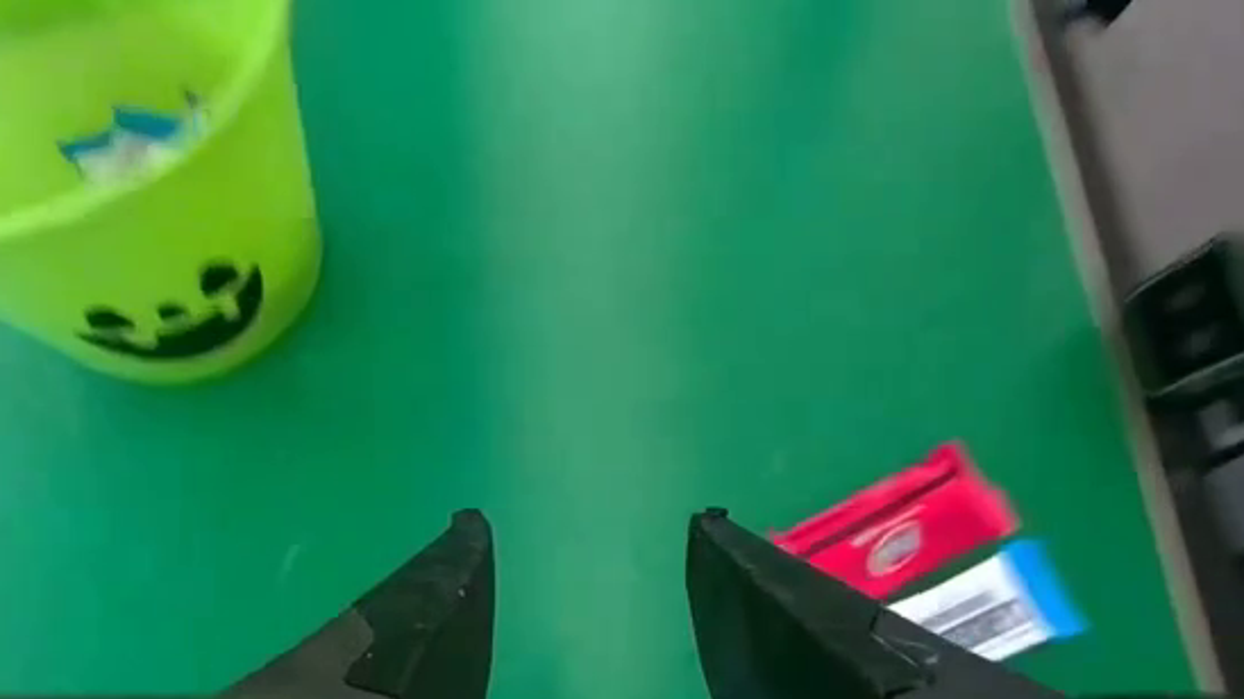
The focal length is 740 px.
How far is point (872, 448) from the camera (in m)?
0.273
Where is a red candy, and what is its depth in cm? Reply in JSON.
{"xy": [925, 514], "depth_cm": 25.8}
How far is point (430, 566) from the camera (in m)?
0.086
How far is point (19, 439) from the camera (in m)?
0.267
